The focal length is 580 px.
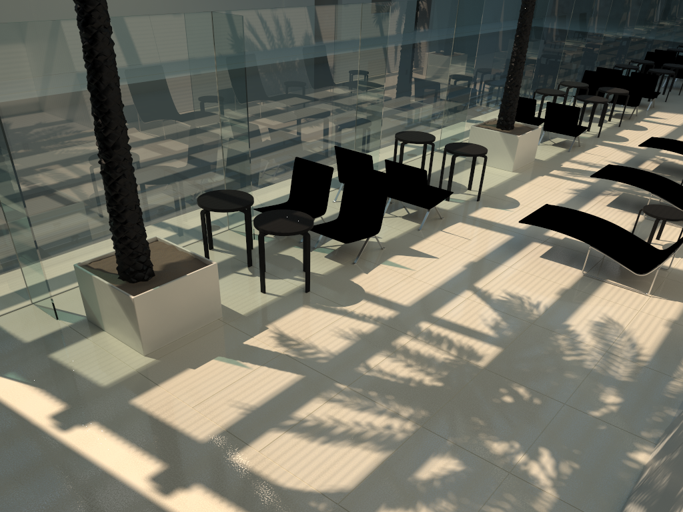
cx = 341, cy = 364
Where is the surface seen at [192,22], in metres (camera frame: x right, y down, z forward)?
(-1.67, -3.84, 6.53)

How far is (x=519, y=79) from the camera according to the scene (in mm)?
10535

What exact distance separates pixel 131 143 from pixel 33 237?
168cm

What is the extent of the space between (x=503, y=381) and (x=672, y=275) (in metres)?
3.68

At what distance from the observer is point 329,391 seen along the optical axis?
5.32 m

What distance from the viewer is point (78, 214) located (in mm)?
6375

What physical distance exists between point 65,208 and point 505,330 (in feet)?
16.1

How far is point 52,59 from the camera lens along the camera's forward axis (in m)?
5.55

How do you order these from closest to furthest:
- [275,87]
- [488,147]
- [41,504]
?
[41,504] → [275,87] → [488,147]

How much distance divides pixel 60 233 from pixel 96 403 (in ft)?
7.65

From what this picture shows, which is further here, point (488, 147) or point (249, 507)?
point (488, 147)

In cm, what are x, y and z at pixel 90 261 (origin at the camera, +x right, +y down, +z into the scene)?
(-254, -104, 588)

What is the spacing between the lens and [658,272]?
7629 mm

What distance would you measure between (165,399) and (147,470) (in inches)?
34.0

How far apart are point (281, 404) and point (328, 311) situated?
1691mm

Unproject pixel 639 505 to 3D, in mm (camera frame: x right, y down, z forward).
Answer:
(1942, 921, 3784)

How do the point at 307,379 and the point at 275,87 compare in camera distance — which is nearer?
the point at 307,379

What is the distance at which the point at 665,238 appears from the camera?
857 centimetres

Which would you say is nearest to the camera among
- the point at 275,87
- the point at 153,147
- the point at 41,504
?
the point at 41,504

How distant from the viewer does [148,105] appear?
6.51 meters

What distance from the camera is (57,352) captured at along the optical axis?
18.6ft

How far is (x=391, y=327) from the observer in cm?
627
